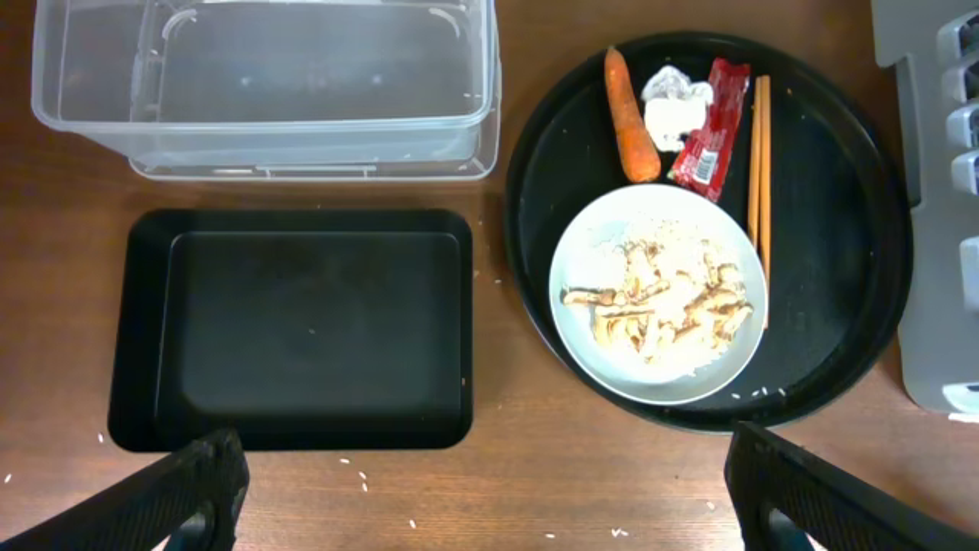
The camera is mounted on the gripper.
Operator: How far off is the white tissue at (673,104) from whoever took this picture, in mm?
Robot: 437 mm.
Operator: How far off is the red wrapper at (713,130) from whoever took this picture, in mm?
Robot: 452 mm.
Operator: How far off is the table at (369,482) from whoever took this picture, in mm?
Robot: 395 mm.
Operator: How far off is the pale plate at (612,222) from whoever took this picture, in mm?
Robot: 435 mm.
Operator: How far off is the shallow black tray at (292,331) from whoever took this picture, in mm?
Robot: 415 mm.
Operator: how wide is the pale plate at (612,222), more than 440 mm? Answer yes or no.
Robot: No.
